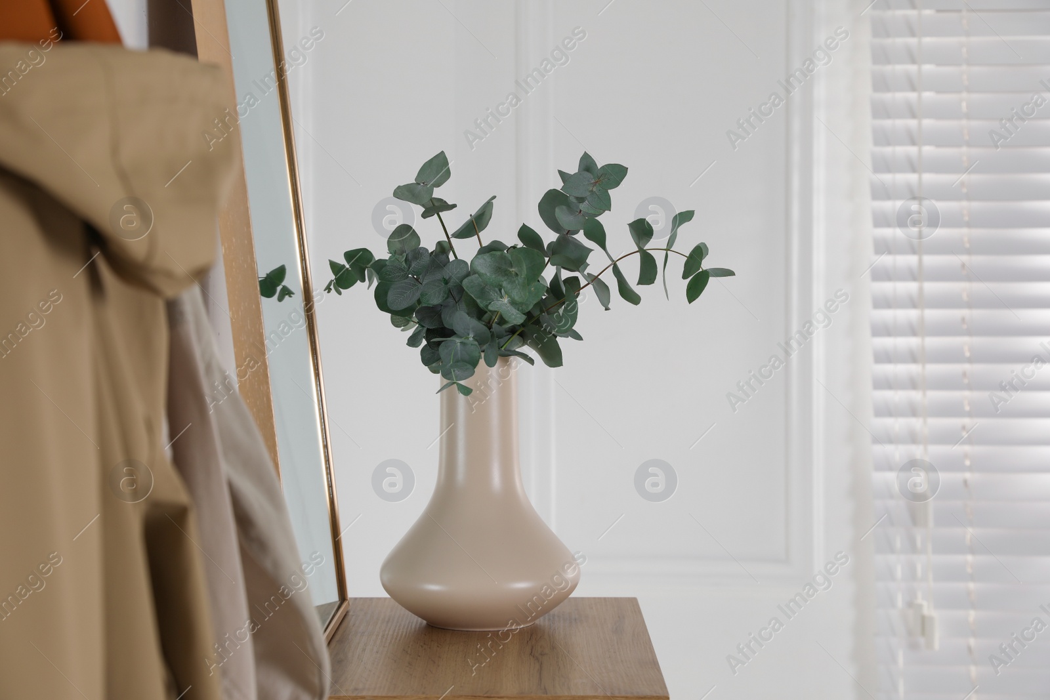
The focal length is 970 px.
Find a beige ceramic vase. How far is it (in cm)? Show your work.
Pixel: (480, 524)
Opposite edges: (478, 629), (484, 364)
Span in pixels = √((484 − 478)² + (629 − 364)²) = 265 px
Real span ≈ 24.5 cm
Depth = focal length × real span / span in pixels = 970 × 24.5 / 265 = 89.7 cm
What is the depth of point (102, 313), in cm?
46.7
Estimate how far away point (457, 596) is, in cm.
86.7
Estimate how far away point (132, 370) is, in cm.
47.7
